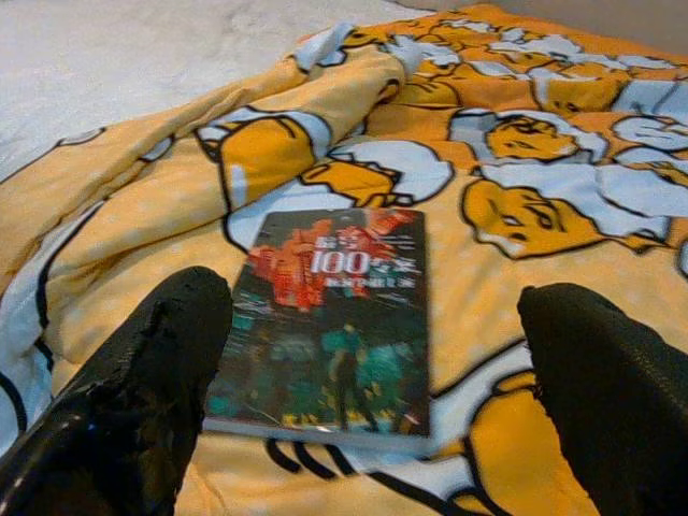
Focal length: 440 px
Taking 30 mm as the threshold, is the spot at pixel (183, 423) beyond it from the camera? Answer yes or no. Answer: Yes.
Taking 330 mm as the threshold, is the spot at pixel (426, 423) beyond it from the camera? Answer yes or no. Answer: No.
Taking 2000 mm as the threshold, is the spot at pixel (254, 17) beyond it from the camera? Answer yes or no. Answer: No.
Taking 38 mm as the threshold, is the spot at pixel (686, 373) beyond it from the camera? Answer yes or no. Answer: Yes.
